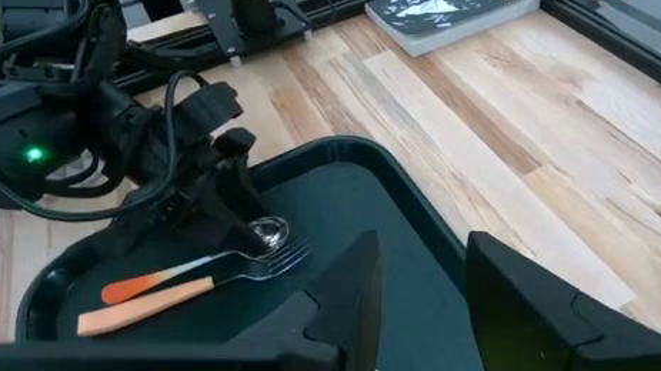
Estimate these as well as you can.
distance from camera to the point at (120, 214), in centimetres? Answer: It's about 32.4 cm away.
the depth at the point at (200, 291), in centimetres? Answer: 42.5 cm or so.
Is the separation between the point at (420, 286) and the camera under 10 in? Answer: no
